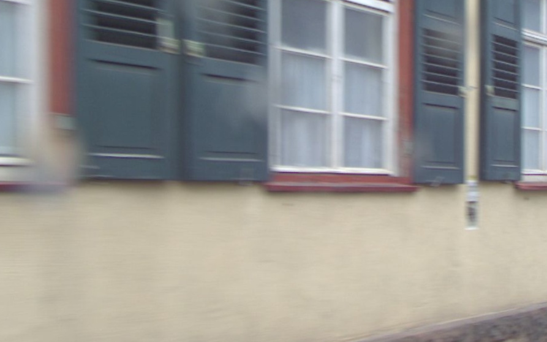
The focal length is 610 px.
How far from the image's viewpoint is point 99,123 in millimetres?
2682

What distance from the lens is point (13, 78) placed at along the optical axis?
267 centimetres

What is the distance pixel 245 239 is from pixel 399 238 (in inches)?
42.6

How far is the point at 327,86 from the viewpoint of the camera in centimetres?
355

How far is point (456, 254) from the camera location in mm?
3905

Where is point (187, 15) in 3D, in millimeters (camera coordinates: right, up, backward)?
(-382, 686, -2892)

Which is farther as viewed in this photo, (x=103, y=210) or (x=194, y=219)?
(x=194, y=219)

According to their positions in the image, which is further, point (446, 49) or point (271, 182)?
point (446, 49)

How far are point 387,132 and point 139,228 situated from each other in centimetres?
171

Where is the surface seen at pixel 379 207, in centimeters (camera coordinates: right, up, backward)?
(63, -21, -355)

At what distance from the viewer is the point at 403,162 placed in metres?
3.75

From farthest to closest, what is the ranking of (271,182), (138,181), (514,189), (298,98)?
(514,189)
(298,98)
(271,182)
(138,181)

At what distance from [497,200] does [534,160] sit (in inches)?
31.2

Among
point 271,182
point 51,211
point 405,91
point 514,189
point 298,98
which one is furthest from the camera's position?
point 514,189

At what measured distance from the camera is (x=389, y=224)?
142 inches

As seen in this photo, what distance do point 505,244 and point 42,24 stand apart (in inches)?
127

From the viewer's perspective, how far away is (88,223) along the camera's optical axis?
268cm

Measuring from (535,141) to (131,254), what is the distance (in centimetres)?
338

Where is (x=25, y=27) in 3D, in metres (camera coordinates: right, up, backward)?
(-1.01, 0.57, -2.69)

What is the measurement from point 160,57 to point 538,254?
3.19 meters

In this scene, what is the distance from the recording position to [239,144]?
9.84 feet

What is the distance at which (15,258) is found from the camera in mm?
2520

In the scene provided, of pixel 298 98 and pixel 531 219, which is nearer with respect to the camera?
pixel 298 98
